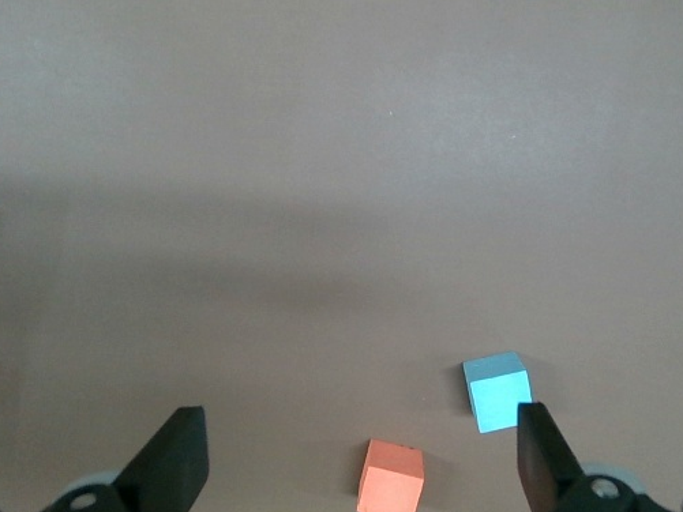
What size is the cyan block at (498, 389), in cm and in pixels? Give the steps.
True size ≈ 7.8 cm
Edges: (491, 355), (508, 428)
Size in pixels = √((508 - 491)² + (428 - 355)²) = 75 px
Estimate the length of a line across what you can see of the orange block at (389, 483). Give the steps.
True size ≈ 6.7 cm
Edges: (361, 476), (422, 491)
Size in pixels = √((422 - 361)² + (491 - 476)²) = 63 px
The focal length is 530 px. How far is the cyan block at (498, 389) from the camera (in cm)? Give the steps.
Depth = focal length × true size / size in pixels = 530 × 7.8 / 75 = 55.1 cm
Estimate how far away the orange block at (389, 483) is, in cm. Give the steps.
Depth = focal length × true size / size in pixels = 530 × 6.7 / 63 = 56.4 cm
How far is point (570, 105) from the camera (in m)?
0.574
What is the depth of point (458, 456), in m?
0.619
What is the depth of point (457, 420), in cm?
61.3
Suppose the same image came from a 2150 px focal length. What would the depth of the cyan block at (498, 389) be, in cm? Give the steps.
Depth = focal length × true size / size in pixels = 2150 × 7.8 / 75 = 223.6 cm
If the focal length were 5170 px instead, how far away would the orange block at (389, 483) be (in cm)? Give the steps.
Depth = focal length × true size / size in pixels = 5170 × 6.7 / 63 = 549.8 cm
